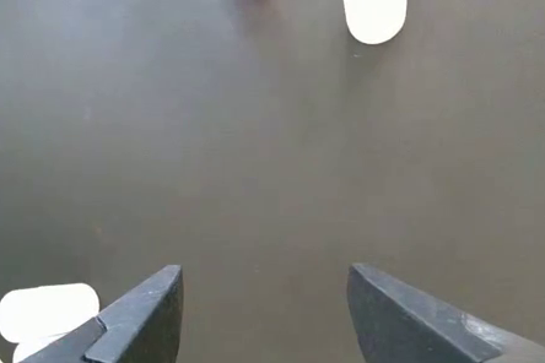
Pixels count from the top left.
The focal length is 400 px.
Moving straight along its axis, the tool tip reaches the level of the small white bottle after 15.2 cm.
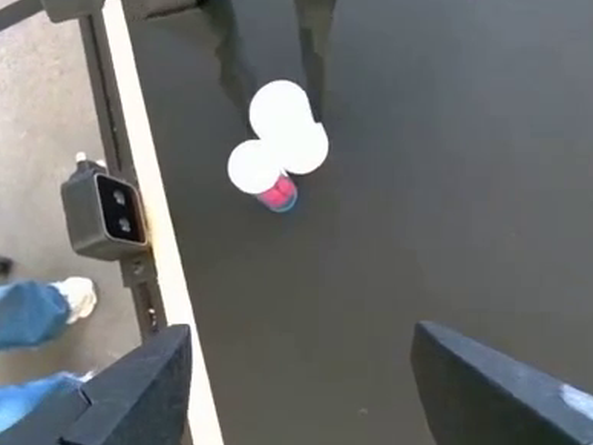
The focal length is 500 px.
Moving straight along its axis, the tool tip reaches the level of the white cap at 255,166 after 16.0 cm.
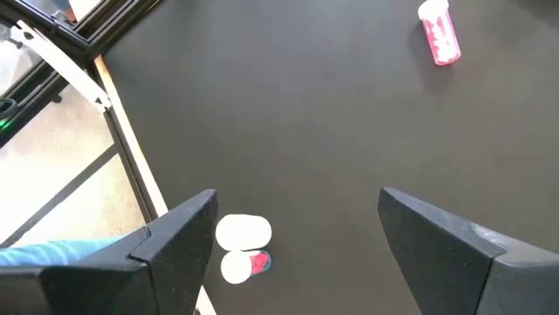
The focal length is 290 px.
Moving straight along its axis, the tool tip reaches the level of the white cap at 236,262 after 10.3 cm.
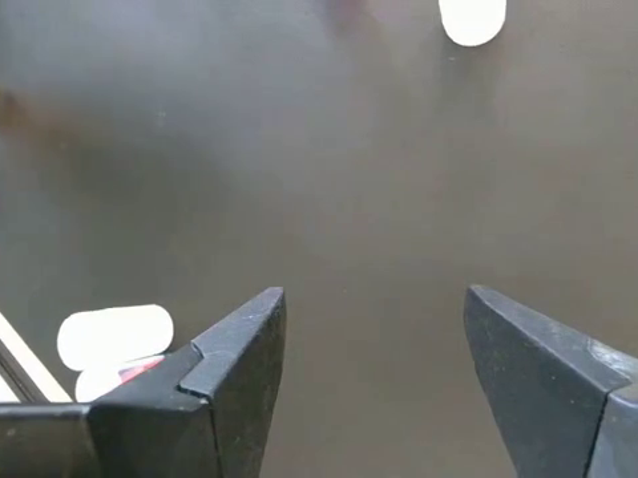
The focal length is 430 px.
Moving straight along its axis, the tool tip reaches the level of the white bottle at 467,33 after 16.4 cm.
